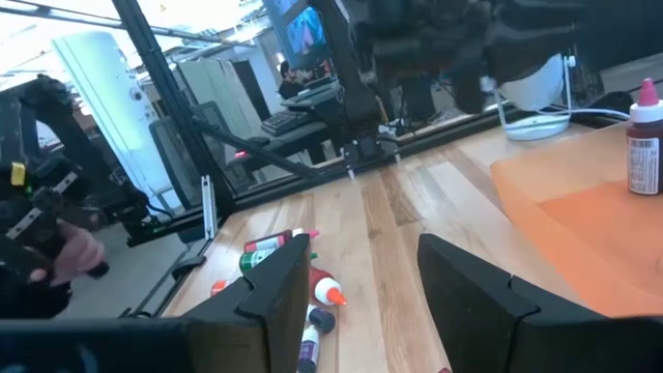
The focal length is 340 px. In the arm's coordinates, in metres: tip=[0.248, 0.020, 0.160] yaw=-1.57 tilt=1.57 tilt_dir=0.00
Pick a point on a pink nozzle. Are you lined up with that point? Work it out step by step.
Pink nozzle: at (647, 99)
Where the gripper would land if lowered vertically: below the image
Offset right in the image ~ 0.290 m
Offset up in the image ~ 0.242 m
Image right, in the arm's axes = (cos(yaw), sin(yaw)) = (cos(-1.57), sin(-1.57)) = (0.001, -1.000)
Image up, in the arm's axes = (-sin(yaw), cos(yaw)) = (1.000, 0.001)
Move = offset right * image right + offset up * image up = 0.290 * (0.001, -1.000) + 0.242 * (1.000, 0.001) = (0.242, -0.290) m
New position = tip + move = (0.248, 0.020) + (0.242, -0.290) = (0.490, -0.270) m
Distance to move = sqrt(0.242**2 + (-0.290)**2) = 0.378 m
Lined up (within 0.02 m)? 0.378 >= 0.02, so no
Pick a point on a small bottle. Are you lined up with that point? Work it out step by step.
Small bottle: at (645, 128)
Where the gripper would land if lowered vertically: below the image
Offset right in the image ~ 0.286 m
Offset up in the image ~ 0.238 m
Image right, in the arm's axes = (cos(yaw), sin(yaw)) = (cos(-1.57), sin(-1.57)) = (0.001, -1.000)
Image up, in the arm's axes = (-sin(yaw), cos(yaw)) = (1.000, 0.001)
Move = offset right * image right + offset up * image up = 0.286 * (0.001, -1.000) + 0.238 * (1.000, 0.001) = (0.238, -0.286) m
New position = tip + move = (0.248, 0.020) + (0.238, -0.286) = (0.486, -0.266) m
Distance to move = sqrt(0.238**2 + (-0.286)**2) = 0.372 m
Lined up (within 0.02 m)? 0.372 >= 0.02, so no
